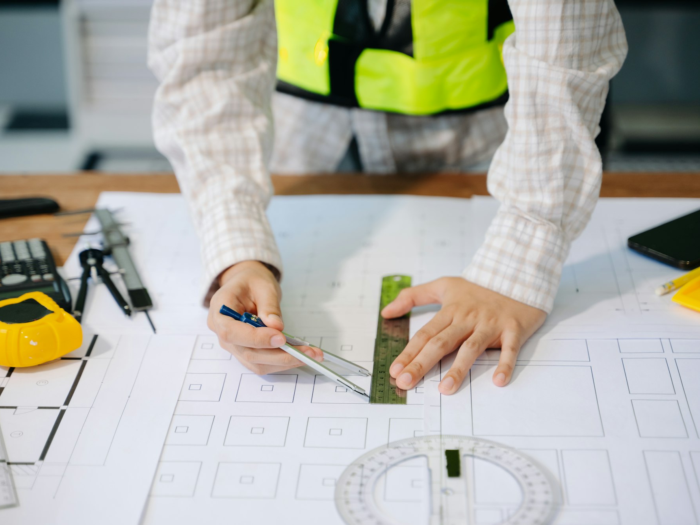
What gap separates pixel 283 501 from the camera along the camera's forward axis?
595 millimetres

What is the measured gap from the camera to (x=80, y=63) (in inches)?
79.3

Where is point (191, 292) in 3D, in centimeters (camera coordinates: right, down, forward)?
(-21, 4, 91)

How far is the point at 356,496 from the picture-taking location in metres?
0.59

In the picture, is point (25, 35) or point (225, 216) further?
point (25, 35)

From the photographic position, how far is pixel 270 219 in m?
1.08

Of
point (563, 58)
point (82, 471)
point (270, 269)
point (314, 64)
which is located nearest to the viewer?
point (82, 471)

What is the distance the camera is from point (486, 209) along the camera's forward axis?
1060 mm

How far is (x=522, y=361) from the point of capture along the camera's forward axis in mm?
755

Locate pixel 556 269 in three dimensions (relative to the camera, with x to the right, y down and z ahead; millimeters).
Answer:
(252, 9, 827)

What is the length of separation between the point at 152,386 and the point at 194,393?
0.16ft

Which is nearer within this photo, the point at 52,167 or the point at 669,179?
the point at 669,179

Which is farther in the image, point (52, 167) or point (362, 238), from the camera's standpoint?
point (52, 167)

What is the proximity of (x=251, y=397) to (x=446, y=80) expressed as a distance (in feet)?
1.92

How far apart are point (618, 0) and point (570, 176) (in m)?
1.84

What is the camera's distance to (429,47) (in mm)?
997

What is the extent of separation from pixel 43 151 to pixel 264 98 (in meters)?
1.87

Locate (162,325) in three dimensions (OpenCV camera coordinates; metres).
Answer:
(-0.23, 0.08, 0.84)

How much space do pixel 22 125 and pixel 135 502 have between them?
255 cm

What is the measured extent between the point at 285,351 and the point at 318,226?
359 millimetres

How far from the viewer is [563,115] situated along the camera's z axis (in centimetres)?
79

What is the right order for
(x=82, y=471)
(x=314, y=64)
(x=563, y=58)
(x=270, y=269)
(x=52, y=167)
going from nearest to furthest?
(x=82, y=471) → (x=563, y=58) → (x=270, y=269) → (x=314, y=64) → (x=52, y=167)
